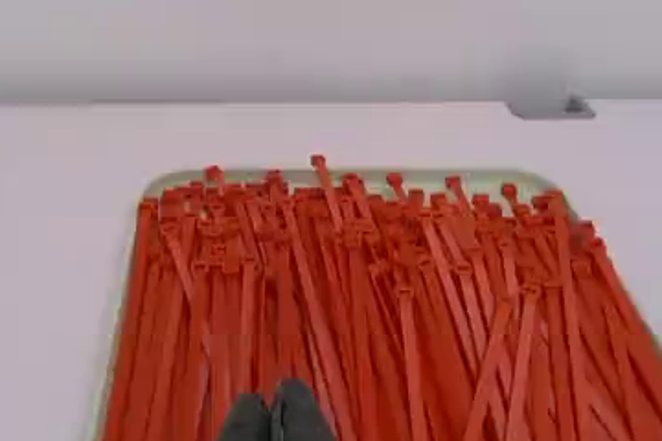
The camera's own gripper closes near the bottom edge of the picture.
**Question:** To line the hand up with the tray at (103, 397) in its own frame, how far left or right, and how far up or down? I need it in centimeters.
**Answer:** Left: 7.4cm and down: 16.0cm.

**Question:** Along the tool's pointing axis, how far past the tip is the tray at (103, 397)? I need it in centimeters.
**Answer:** Roughly 17.0cm.

